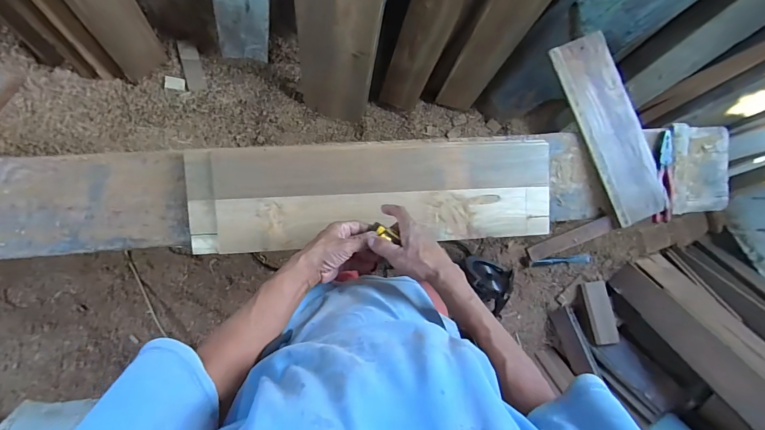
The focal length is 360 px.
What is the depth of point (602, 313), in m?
1.326
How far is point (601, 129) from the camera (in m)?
0.742
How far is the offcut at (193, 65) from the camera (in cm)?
100.8
